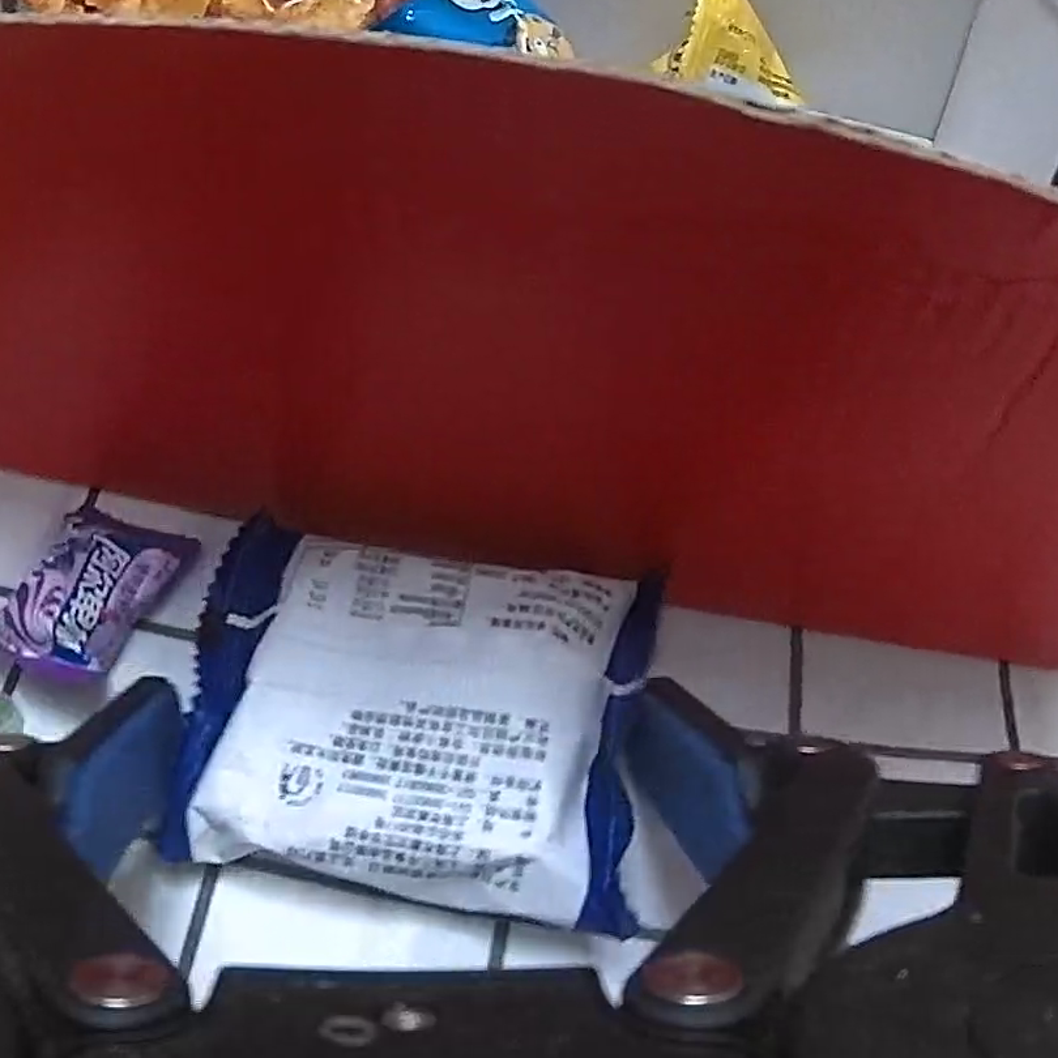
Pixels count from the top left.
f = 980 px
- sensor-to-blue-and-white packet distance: 14 centimeters
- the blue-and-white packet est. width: 6 centimeters
